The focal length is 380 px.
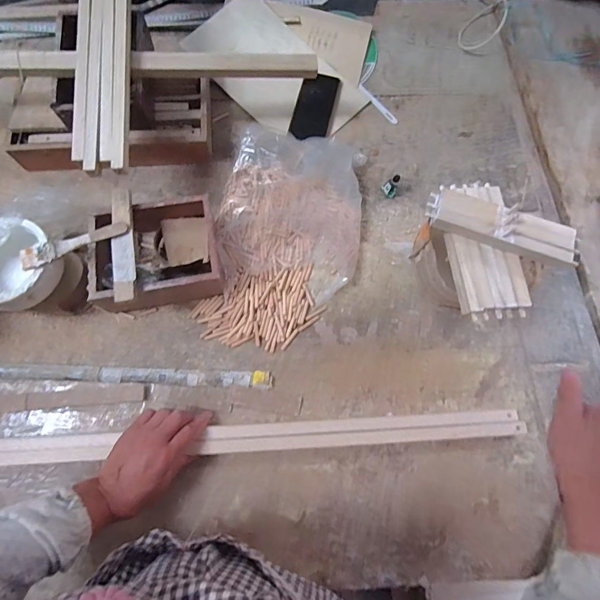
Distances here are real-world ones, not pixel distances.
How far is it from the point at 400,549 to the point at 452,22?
3.262 ft

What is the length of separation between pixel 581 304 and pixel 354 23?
2.265ft

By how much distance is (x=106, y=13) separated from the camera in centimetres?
50.0

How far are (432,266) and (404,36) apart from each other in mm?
571

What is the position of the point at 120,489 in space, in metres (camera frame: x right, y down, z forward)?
(-0.213, 0.219, 0.461)

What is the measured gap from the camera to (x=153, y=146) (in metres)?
0.641

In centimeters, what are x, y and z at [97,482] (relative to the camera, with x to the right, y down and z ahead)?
(-24.2, 21.2, 46.3)

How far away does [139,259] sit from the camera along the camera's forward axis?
0.595 m

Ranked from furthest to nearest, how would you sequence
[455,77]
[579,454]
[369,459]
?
[455,77], [369,459], [579,454]

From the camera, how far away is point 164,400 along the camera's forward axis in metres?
0.566

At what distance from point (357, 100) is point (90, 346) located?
2.177ft

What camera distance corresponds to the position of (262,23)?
71.0 cm

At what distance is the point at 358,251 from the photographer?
0.645m

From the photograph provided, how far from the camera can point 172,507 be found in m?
0.530

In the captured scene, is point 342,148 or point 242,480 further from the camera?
point 342,148

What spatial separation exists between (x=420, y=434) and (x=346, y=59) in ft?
2.340

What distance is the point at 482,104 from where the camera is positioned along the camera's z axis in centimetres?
75.1

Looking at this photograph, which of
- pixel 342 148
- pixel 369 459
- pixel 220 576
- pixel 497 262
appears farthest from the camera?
pixel 342 148

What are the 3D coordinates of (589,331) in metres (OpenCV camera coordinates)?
(0.470, 0.044, 0.662)

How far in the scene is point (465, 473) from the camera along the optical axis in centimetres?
59.0

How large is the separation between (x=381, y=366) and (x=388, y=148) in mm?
413

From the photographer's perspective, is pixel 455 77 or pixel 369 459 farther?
pixel 455 77
